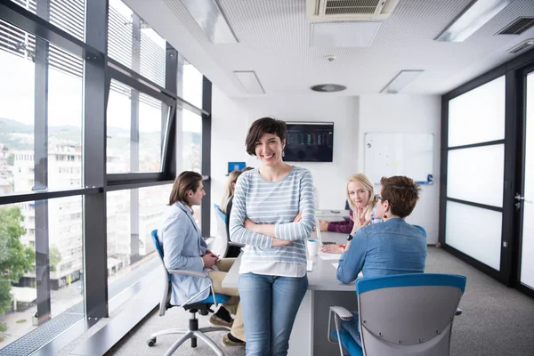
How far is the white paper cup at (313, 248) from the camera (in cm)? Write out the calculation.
Opposite edges: (313, 239), (313, 256)
True span ≈ 11.9 cm
Span in the image = 256 - 239 = 17 px
Focal length ≈ 330 px
Depth = focal length · true span / span in the image = 330 · 11.9 / 17 = 231.0 cm
